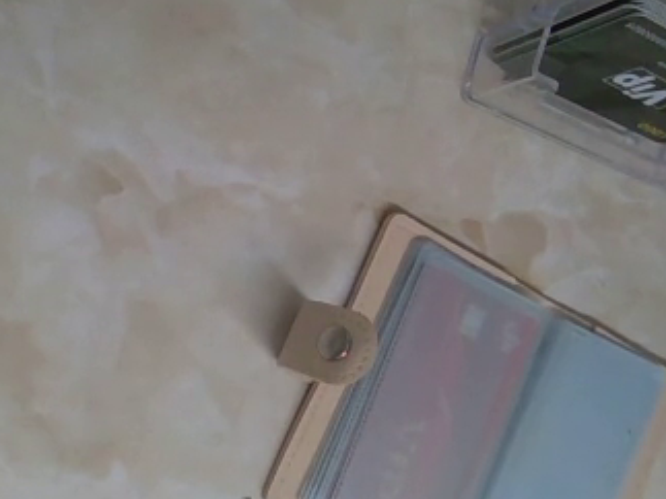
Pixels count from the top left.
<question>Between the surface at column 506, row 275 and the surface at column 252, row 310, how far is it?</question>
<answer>9.7 centimetres</answer>
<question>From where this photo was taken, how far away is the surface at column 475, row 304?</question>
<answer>28.4 centimetres</answer>
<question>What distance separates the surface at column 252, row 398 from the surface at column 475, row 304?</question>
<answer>8.4 centimetres</answer>
